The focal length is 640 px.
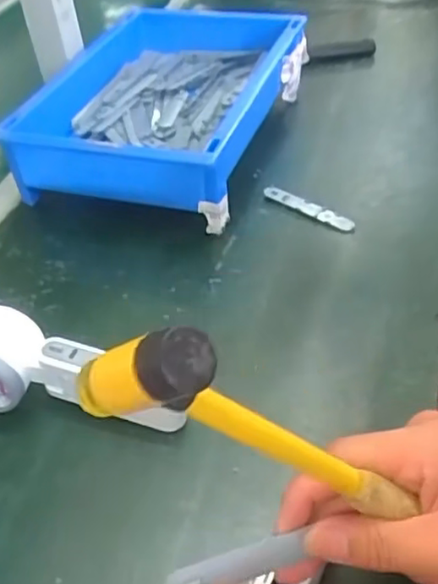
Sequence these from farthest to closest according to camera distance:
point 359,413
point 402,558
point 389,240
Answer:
point 389,240
point 359,413
point 402,558

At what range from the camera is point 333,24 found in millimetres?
1039

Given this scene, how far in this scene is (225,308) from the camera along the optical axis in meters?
0.50

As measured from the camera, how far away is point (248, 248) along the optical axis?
0.56 meters

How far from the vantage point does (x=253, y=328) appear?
0.48 metres

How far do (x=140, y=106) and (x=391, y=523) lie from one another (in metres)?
0.53

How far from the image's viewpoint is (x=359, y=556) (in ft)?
0.94

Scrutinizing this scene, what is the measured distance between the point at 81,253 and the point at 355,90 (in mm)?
426

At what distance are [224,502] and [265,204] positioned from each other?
30.8 cm

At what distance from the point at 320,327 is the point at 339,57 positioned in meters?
0.50

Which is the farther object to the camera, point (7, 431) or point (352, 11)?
point (352, 11)

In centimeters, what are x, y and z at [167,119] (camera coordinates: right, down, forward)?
(-5.3, -17.8, 66.4)

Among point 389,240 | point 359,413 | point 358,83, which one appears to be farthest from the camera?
point 358,83

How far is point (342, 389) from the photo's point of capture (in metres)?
0.43

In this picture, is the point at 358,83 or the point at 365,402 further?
the point at 358,83

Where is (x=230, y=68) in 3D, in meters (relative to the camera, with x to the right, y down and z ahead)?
(0.013, -0.260, 0.749)

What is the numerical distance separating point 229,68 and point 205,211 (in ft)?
0.90

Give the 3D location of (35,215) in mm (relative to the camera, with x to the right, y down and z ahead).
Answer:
(-178, -75, 618)

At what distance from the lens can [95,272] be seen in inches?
21.83

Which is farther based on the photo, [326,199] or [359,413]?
[326,199]

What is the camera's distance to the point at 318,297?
50.3 centimetres

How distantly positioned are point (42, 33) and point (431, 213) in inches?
18.83

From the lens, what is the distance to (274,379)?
442 mm
